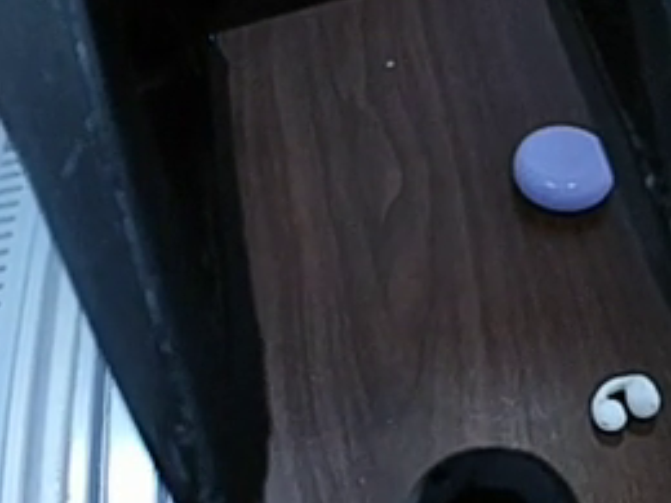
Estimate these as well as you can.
Prompt: What is the depth value of point <360, 122>, in cm? Return JSON.
Response: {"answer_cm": 46.2}

Prompt: What is the depth value of point <300, 140>, in cm? Return JSON.
Response: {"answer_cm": 45.8}

Prompt: What is the depth value of point <94, 370>, in cm? Return JSON.
Response: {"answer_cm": 37.6}

Prompt: What is the depth value of point <207, 336>, in cm? Return JSON.
Response: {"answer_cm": 7.5}

Prompt: What is the depth value of point <473, 416>, in cm? Return JSON.
Response: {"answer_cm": 34.4}

Prompt: What is the depth value of point <535, 349>, in cm? Return JSON.
Response: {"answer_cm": 36.2}

Prompt: How far do you reckon point <360, 122> is from point <63, 243>, in cm? Return JSON.
Response: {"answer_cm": 40.2}

